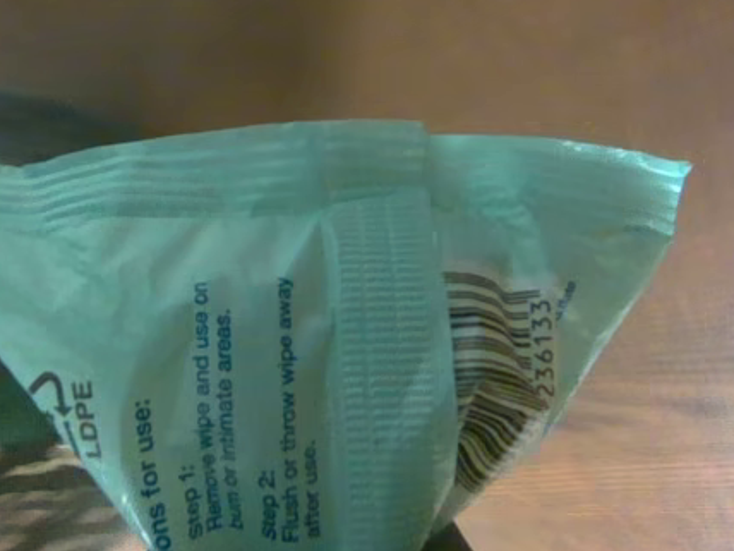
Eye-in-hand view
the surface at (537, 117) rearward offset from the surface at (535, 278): 156 millimetres.
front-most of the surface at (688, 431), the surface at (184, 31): The surface at (688, 431).
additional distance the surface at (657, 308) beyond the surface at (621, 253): 154 millimetres.
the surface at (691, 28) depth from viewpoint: 215 millimetres.
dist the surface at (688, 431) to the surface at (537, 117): 147 millimetres.
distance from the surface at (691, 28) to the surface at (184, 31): 252 millimetres.
